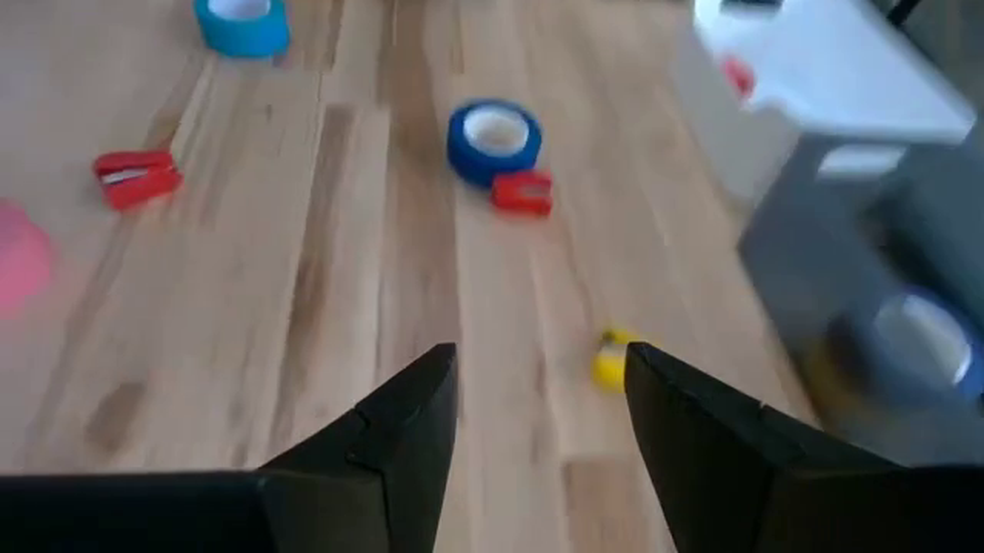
Question: How far does the light blue roll at (x=242, y=23) sit from the gripper fingertips?
Answer: 14.2 inches.

